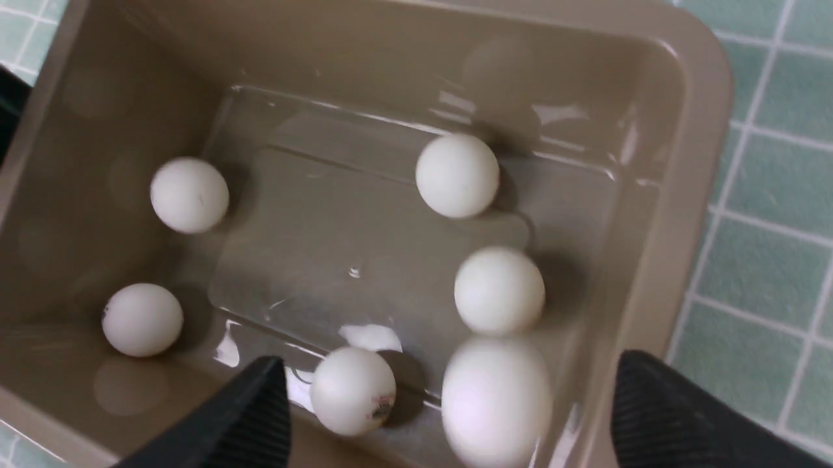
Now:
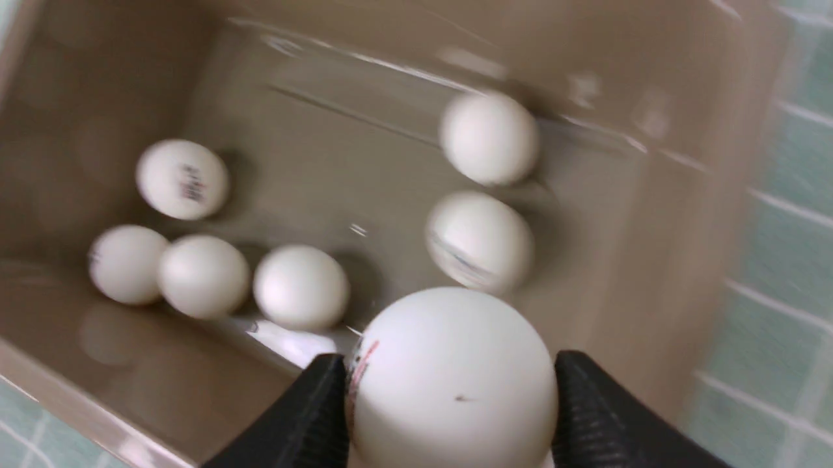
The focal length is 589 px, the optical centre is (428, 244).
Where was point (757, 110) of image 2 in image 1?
[692, 137]
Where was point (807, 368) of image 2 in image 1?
[788, 377]
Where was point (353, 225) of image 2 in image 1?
[348, 268]
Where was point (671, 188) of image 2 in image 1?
[637, 213]
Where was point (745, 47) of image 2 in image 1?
[677, 80]
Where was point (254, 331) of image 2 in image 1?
hidden
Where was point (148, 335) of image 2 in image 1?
[161, 385]
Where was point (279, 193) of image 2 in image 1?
[279, 242]
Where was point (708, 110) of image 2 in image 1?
[657, 139]
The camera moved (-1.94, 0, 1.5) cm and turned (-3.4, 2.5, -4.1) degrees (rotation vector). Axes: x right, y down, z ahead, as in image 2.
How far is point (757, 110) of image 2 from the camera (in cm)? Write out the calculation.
Match in image 1: (692, 137)
Lens distortion: small
Without the rotation = (692, 137) rotated by (3.4, -2.5, 4.1) degrees = (673, 121)
Shift in x = 673 - 757 = -84 px
Pixels from centre = 673 - 428 = 245 px
Depth = (focal length × move right - pixels from centre × move ahead) / shift = (589 × (-1.94) - 245 × 1.5) / (-84) = (-1142.66 - 367.5) / (-84) = -1510.16 / (-84) = 18.0 cm
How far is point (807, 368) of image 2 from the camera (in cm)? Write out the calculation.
Match in image 1: (788, 377)
Lens distortion: small
Without the rotation = (788, 377) rotated by (3.4, -2.5, 4.1) degrees = (741, 361)
Shift in x = 741 - 807 = -66 px
Pixels from centre = 741 - 428 = 313 px
Depth = (focal length × move right - pixels from centre × move ahead) / shift = (589 × (-1.94) - 313 × 1.5) / (-66) = (-1142.66 - 469.5) / (-66) = -1612.16 / (-66) = 24.4 cm
